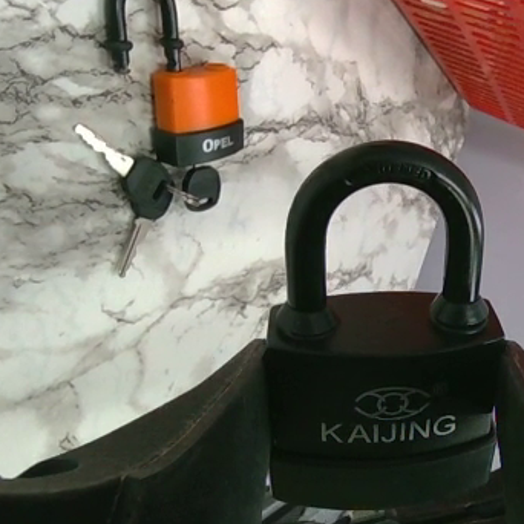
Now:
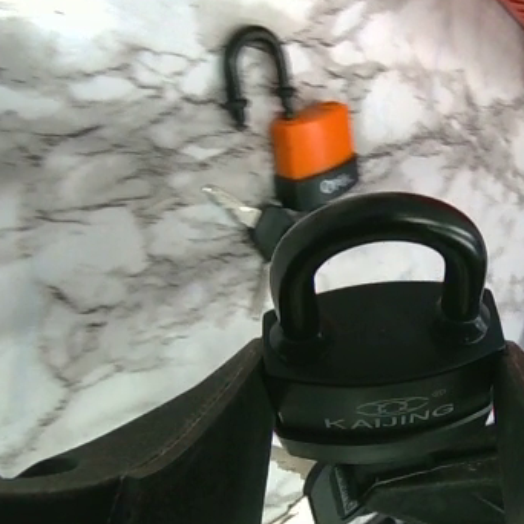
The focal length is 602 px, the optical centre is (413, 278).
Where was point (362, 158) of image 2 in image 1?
[247, 129]
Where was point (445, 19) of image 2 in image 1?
[341, 9]
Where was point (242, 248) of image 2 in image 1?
[112, 198]
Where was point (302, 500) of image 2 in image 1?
hidden
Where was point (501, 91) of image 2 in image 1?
[392, 91]
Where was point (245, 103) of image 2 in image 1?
[129, 46]
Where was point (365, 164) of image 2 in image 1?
[249, 136]
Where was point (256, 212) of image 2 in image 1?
[130, 161]
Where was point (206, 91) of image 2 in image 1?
[85, 25]
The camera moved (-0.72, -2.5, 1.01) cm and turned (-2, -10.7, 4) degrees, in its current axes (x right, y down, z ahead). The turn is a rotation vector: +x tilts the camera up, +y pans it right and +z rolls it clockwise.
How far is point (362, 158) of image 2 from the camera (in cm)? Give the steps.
In image 1: (247, 129)
Lens distortion: small
With the camera's turn undone = (247, 129) rotated by (2, 10.7, -4) degrees = (352, 120)
Disparity in y = 120 - 158 = -38 px
Pixels from centre = 120 - 278 = -158 px
Depth = (focal length * move down - pixels from centre * move ahead) / disparity = (602 * (-2.5) - (-158) * 1.01) / (-38) = (-1505 - (-159.58)) / (-38) = -1345.42 / (-38) = 35.4 cm
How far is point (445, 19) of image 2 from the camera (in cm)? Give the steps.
In image 1: (341, 9)
Lens distortion: small
With the camera's turn undone = (341, 9) rotated by (2, 10.7, -4) degrees = (434, -13)
Disparity in y = -13 - 19 = -32 px
Pixels from centre = -13 - 278 = -291 px
Depth = (focal length * move down - pixels from centre * move ahead) / disparity = (602 * (-2.5) - (-291) * 1.01) / (-32) = (-1505 - (-293.91)) / (-32) = -1211.09 / (-32) = 37.8 cm
